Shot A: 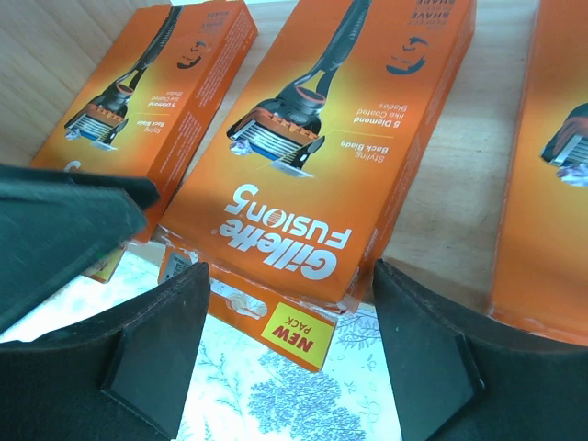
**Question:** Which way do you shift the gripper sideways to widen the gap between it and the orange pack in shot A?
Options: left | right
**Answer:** left

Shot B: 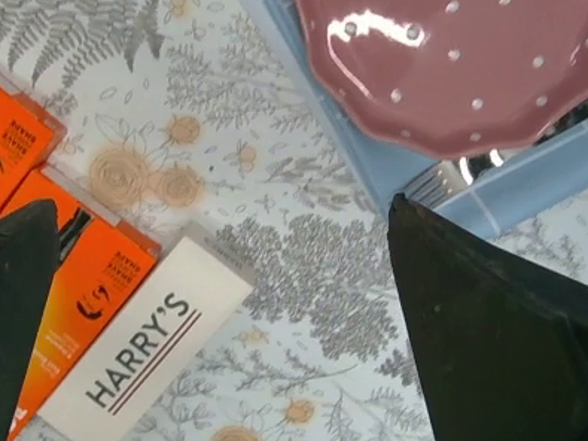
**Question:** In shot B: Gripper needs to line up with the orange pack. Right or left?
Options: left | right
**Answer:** left

